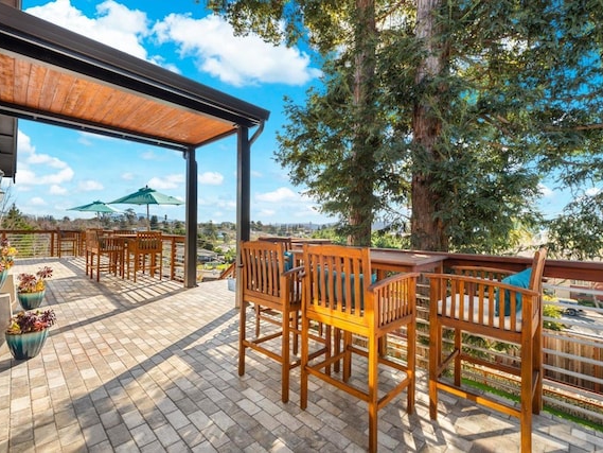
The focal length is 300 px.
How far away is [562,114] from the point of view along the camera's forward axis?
3877 mm

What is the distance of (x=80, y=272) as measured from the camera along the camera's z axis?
739cm

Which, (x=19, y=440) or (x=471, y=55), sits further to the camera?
(x=471, y=55)

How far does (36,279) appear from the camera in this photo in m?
3.78

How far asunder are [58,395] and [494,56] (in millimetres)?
6225

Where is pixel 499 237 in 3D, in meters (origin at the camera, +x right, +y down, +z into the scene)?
(2.73, 0.15, 4.04)

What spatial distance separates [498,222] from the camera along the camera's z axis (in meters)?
3.89

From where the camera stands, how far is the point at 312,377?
2509 mm

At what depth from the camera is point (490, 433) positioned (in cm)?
179

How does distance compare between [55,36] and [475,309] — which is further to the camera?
[55,36]

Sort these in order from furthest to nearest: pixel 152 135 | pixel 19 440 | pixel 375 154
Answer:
1. pixel 152 135
2. pixel 375 154
3. pixel 19 440

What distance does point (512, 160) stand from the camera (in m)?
3.99

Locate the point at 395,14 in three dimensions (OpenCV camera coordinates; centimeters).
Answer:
(189, -424, 592)

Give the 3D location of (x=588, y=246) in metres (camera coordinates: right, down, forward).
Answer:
(3.87, 0.27, 3.94)

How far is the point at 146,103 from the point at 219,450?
3.87m

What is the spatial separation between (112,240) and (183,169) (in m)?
2.19

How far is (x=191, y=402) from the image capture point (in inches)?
82.7

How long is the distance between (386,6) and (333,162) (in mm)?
3422

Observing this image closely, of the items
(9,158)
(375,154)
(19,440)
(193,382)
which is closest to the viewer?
(19,440)

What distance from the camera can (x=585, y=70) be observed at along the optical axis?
3685 mm

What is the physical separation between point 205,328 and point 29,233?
375 inches

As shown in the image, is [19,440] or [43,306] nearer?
[19,440]

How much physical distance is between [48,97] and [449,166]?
515cm
